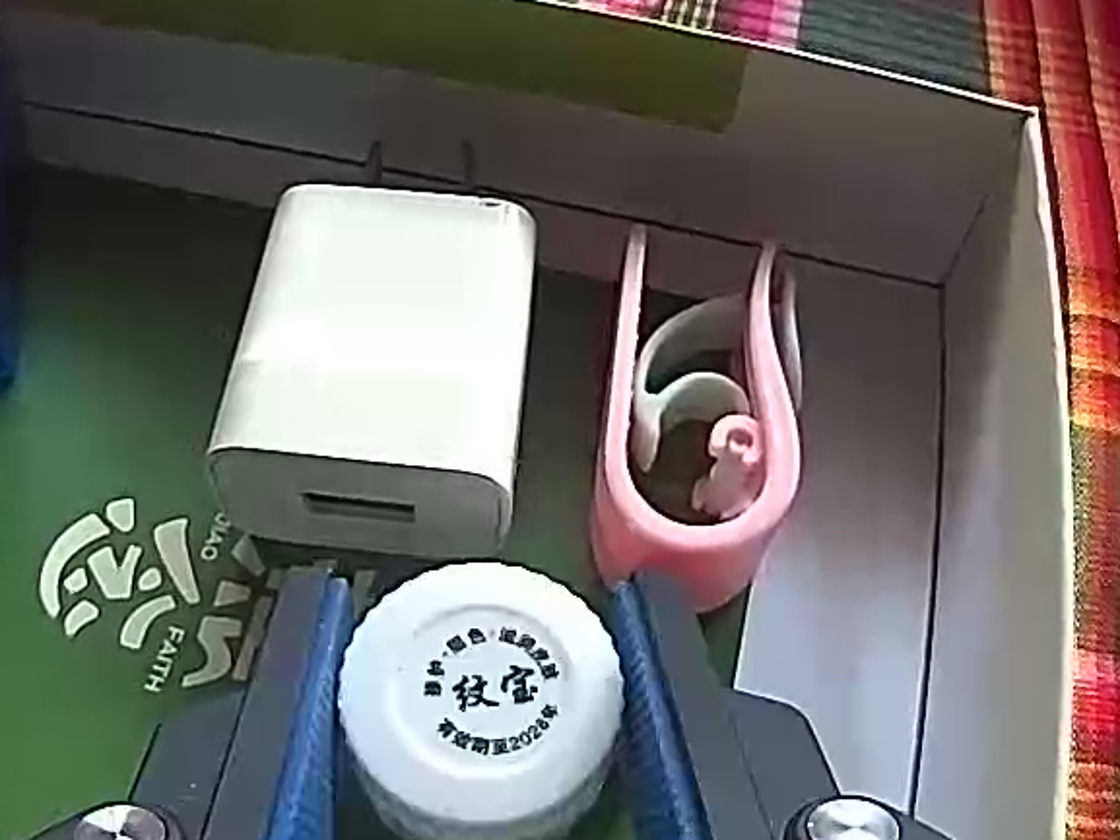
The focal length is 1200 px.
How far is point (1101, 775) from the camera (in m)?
0.118
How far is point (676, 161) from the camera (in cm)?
15.4
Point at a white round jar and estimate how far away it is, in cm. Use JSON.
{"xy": [482, 705], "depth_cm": 10.6}
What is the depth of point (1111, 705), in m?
0.124
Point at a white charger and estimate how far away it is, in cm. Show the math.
Pixel: (381, 365)
Edges: (230, 362), (525, 390)
Span in the image = √((525 - 230)² + (390 - 362)²) = 296 px
True span ≈ 3.2 cm
Depth = focal length · true span / span in the image = 1200 · 3.2 / 296 = 13.0 cm
